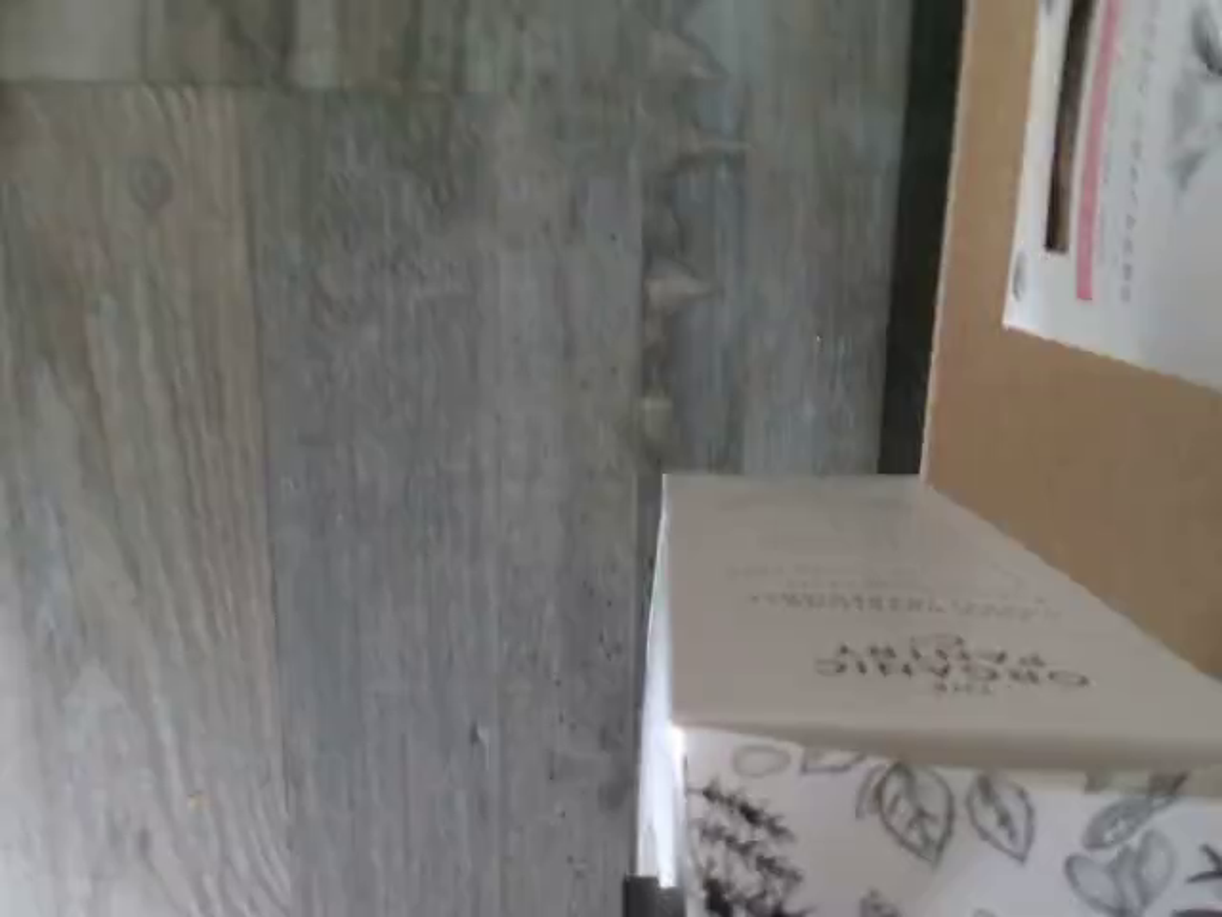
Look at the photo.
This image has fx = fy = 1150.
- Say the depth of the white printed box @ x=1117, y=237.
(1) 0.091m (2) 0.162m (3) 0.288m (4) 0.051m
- 3
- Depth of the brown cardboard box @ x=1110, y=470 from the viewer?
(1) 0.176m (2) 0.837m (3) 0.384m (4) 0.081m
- 3
